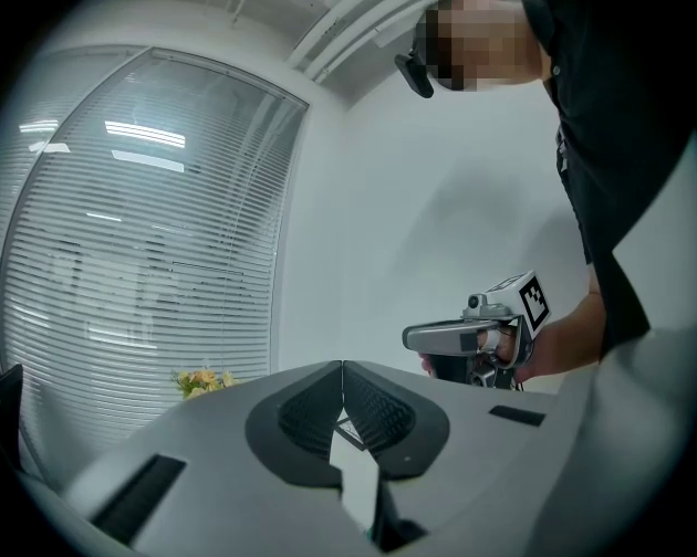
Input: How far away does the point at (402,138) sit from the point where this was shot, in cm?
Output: 61.3 centimetres.
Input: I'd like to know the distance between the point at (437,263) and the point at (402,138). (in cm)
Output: 61.5 centimetres.
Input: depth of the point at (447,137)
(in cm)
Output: 46.1 centimetres.
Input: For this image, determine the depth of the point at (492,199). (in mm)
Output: 362 millimetres.
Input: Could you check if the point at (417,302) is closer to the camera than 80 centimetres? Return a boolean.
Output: True
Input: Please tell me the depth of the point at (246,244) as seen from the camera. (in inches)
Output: 20.1 inches.
